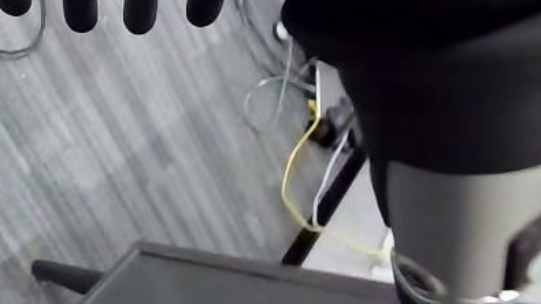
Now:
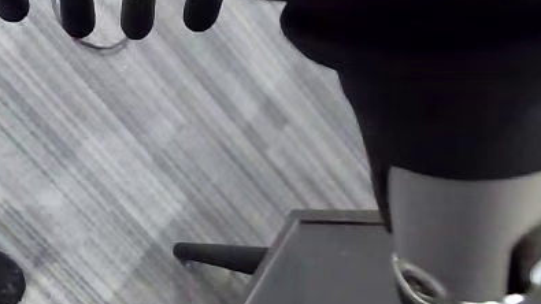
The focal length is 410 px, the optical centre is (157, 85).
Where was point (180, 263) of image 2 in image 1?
[35, 281]
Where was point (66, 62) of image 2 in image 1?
out of view
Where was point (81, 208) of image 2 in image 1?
out of view
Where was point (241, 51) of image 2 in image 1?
[145, 82]
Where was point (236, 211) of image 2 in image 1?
[105, 236]
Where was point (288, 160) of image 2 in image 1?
[168, 195]
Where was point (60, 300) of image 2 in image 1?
out of view
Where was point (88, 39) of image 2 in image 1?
out of view
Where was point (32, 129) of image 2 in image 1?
out of view
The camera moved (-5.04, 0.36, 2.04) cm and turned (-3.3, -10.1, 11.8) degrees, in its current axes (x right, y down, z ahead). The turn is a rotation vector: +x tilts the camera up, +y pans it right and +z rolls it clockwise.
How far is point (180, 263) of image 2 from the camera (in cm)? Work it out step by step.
In image 1: (35, 281)
Lens distortion: small
Corrected for the turn = (35, 281) rotated by (3.3, 10.1, -11.8) degrees = (150, 260)
Shift in x = 150 − 180 = -30 px
Pixels from centre = 150 − 157 = -7 px
Depth = (focal length × move right − pixels from centre × move ahead) / shift = (410 × (-5.04) − (-7) × 2.04) / (-30) = (-2066.4 − (-14.28)) / (-30) = -2052.12 / (-30) = 68.4 cm
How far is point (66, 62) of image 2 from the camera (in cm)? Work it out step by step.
In image 1: out of view, so can't triangulate
Depth by eye ≈ 64.5 cm
